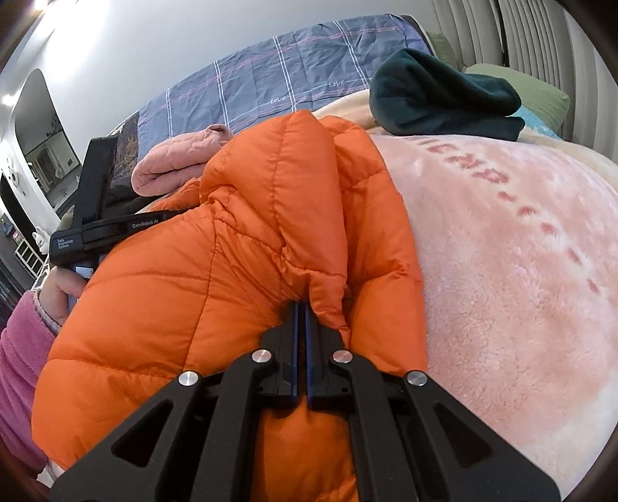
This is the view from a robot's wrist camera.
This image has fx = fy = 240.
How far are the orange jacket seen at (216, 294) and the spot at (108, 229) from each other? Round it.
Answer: Around 0.11 m, point to point.
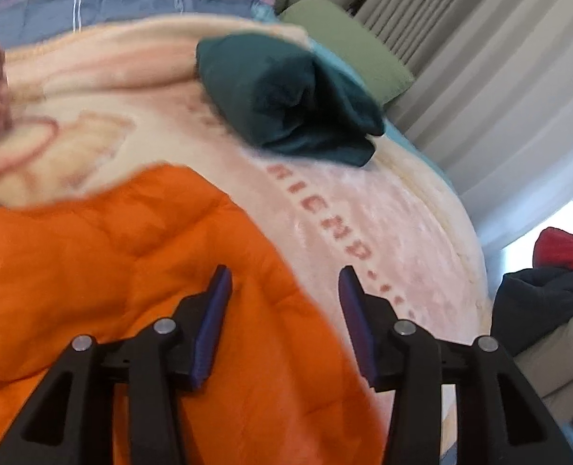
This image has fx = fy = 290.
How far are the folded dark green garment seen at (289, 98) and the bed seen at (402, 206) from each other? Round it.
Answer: Around 0.22 m, point to point.
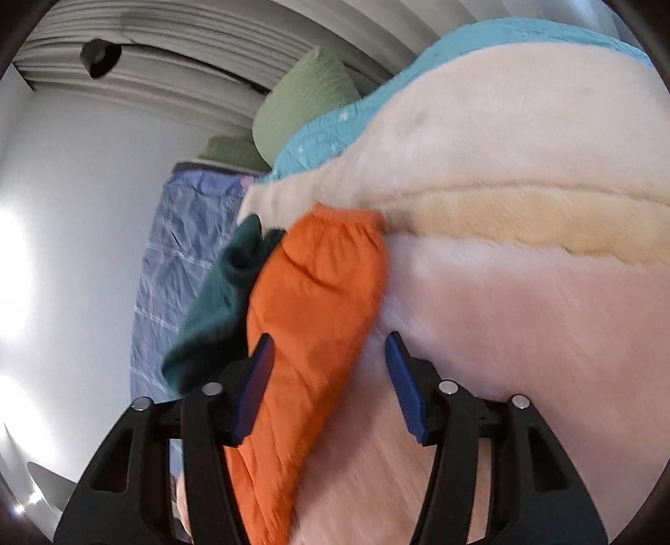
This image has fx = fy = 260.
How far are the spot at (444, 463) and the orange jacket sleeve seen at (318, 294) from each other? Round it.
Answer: Around 0.10 m, point to point.
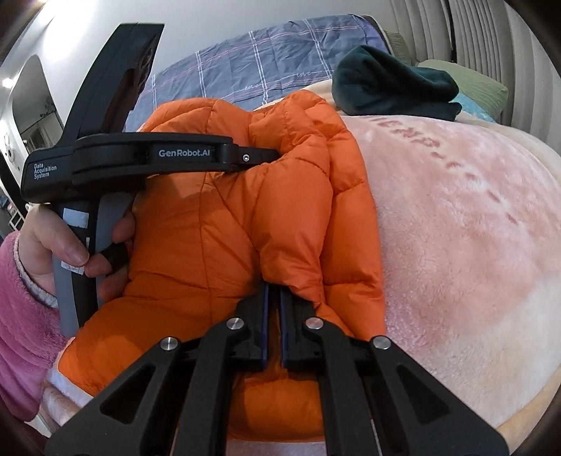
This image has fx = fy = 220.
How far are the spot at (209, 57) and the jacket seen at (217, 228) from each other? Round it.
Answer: Around 1.21 m, point to point.
